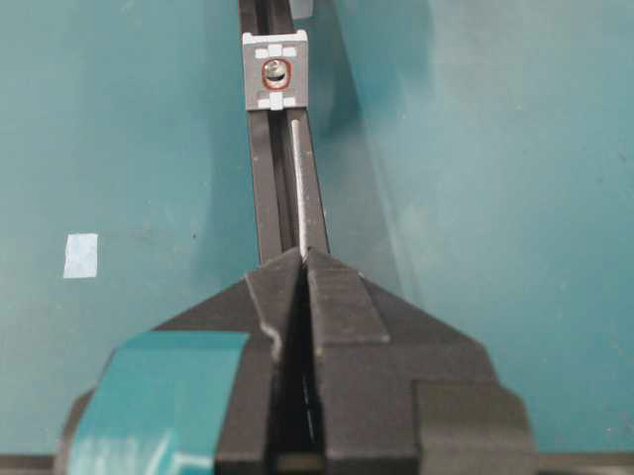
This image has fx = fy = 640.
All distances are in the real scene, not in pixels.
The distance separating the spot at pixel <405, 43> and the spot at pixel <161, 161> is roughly 120 millimetres.
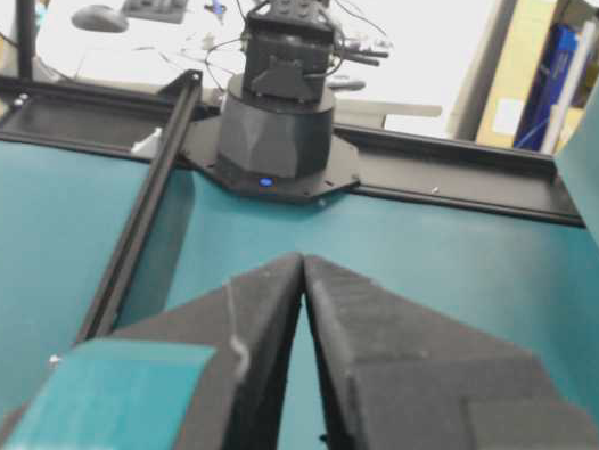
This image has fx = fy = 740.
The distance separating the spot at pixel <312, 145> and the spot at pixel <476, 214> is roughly 205 millimetres.
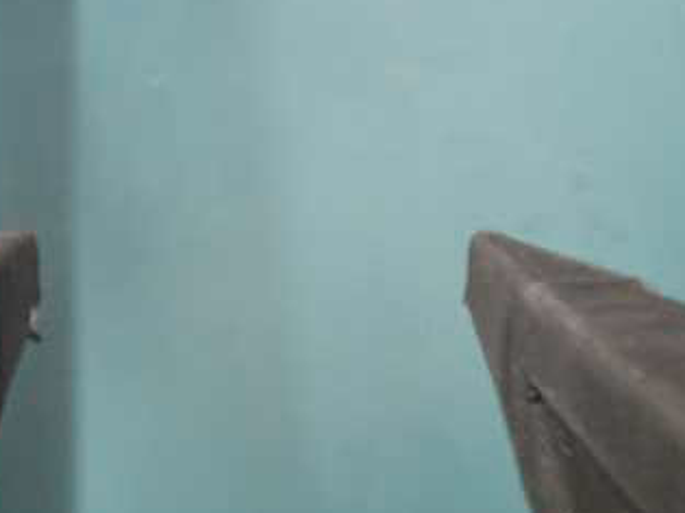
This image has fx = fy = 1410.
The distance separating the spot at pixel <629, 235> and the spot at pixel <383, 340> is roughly 55 millimetres.
